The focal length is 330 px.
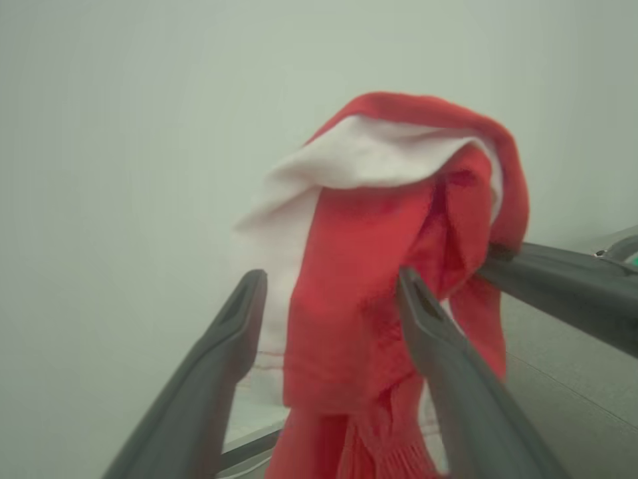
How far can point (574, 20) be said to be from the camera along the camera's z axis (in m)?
0.710

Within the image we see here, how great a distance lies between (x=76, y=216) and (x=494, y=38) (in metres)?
0.821

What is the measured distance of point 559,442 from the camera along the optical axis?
0.364 meters

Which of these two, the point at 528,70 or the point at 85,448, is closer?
the point at 85,448

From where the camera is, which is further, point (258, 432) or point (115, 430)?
point (258, 432)

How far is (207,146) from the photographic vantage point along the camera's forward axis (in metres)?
0.508

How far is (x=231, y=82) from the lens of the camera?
0.500 meters

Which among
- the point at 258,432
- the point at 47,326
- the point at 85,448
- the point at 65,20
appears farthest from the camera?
the point at 258,432

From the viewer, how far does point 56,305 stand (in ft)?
1.563

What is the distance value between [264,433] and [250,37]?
0.757m

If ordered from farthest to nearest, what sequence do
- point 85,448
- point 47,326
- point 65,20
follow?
1. point 85,448
2. point 47,326
3. point 65,20

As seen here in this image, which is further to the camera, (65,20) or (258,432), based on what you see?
(258,432)

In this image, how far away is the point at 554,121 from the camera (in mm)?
785

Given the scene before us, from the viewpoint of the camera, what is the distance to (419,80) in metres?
0.621

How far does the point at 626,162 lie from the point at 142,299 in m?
1.341

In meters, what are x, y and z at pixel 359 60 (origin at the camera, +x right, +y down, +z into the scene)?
(0.071, -0.312, 0.568)

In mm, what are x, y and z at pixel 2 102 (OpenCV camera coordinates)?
(-386, -168, 398)

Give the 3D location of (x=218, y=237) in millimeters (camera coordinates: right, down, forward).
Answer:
(-165, -3, 551)

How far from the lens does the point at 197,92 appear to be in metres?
0.485

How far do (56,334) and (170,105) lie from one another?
0.381 metres

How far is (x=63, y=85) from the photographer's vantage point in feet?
1.377

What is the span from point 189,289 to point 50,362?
231 millimetres

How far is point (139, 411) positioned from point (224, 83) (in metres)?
0.575
